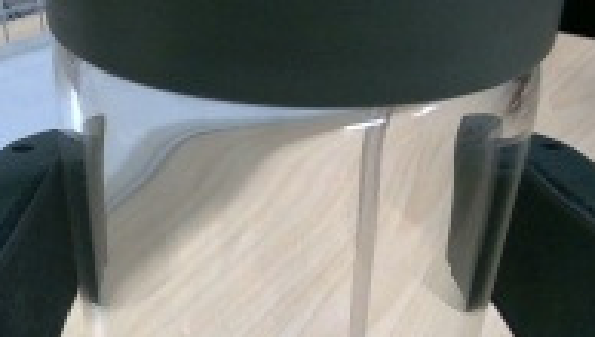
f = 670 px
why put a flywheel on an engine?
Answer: A flywheel stores rotational energy and smooths out the speed changes between power strokes.
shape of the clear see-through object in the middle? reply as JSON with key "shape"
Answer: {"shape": "cylinder"}
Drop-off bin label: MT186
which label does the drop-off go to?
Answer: MT186
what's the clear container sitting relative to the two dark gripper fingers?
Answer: The clear container is between the two dark fingers.
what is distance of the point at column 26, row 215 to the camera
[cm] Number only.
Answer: 7.6
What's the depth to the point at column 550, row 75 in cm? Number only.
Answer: 40.5
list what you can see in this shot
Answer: I can see a clear container with a dark top, two dark gripper fingers and a light wood-grain surface.
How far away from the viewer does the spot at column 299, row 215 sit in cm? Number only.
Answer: 6.7
